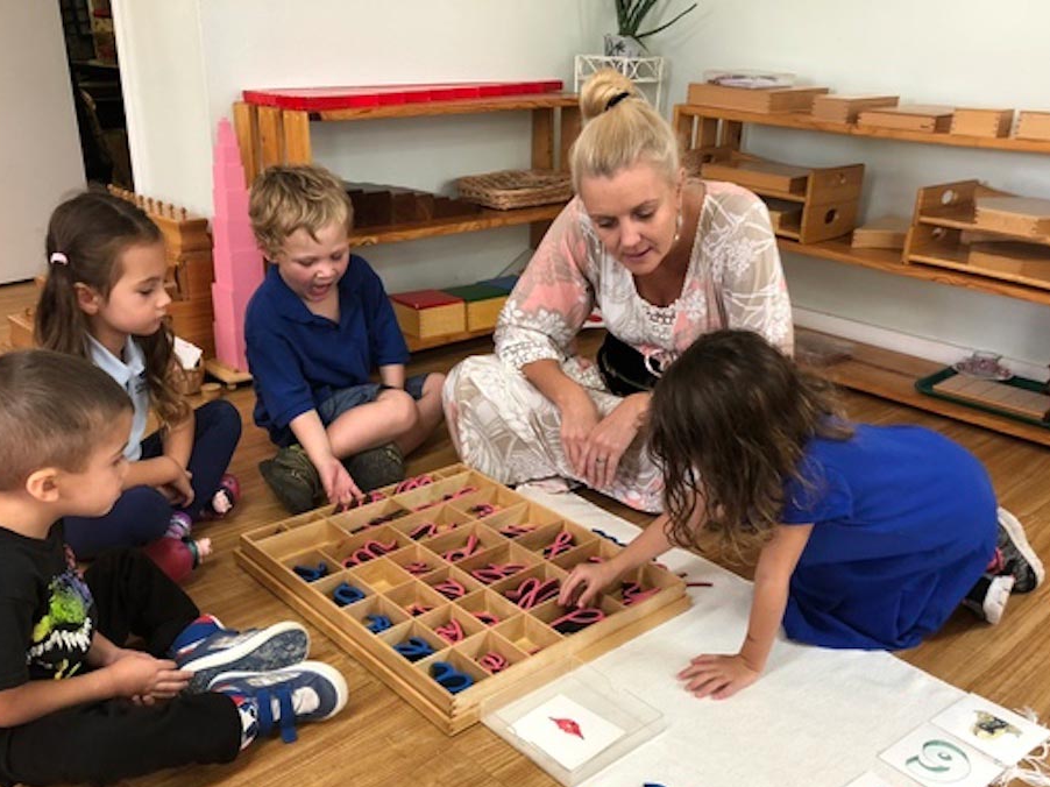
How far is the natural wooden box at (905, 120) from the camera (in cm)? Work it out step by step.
Edge pixels: (858, 114), (951, 122)
Real size ≈ 22.1 cm
Apparent size = √((951 − 858)² + (122 − 114)²) = 93 px
Focal length ≈ 1010 px
Depth = focal length × real size ÷ apparent size = 1010 × 22.1 ÷ 93 = 240.0 cm
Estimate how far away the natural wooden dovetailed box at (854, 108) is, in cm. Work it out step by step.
Edge pixels: (813, 102), (897, 105)
Real size ≈ 21.4 cm
Apparent size = √((897 − 813)² + (105 − 102)²) = 84 px
Depth = focal length × real size ÷ apparent size = 1010 × 21.4 ÷ 84 = 257.3 cm
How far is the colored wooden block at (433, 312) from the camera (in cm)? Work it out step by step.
Edge pixels: (395, 312), (466, 312)
Real size ≈ 19.5 cm
Apparent size = 466 − 395 = 71 px
Depth = focal length × real size ÷ apparent size = 1010 × 19.5 ÷ 71 = 277.4 cm
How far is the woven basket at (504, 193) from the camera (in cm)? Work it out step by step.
Edge pixels: (455, 195), (570, 180)
Real size ≈ 33.8 cm
Apparent size = √((570 − 455)² + (195 − 180)²) = 116 px
Depth = focal length × real size ÷ apparent size = 1010 × 33.8 ÷ 116 = 294.3 cm
